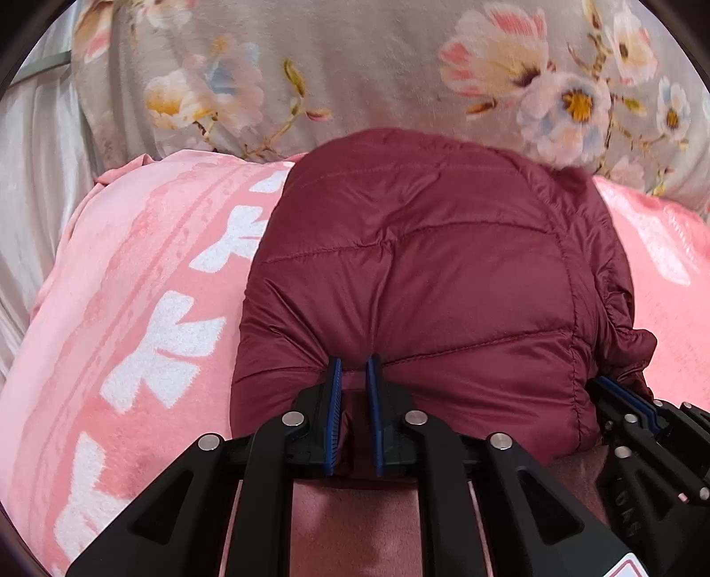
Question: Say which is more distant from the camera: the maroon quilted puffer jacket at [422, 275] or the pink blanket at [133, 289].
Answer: the pink blanket

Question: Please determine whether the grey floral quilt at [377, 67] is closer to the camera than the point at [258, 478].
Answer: no

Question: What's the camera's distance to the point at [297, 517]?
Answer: 9.1 centimetres

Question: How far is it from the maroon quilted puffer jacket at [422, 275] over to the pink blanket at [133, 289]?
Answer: 27.8 centimetres

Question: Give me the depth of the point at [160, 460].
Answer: 10.5 centimetres

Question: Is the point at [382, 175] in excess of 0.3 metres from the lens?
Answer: no

